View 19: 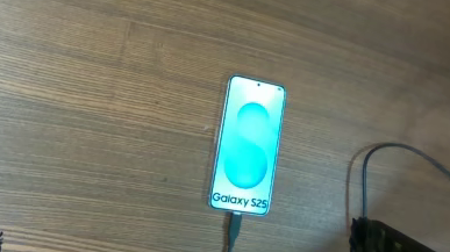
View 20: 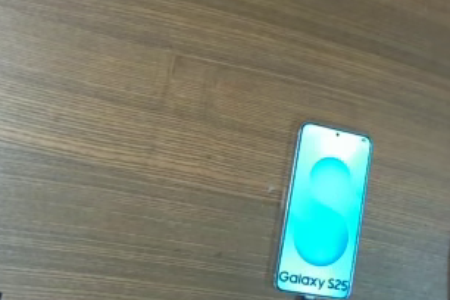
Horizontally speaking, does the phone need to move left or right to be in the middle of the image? left
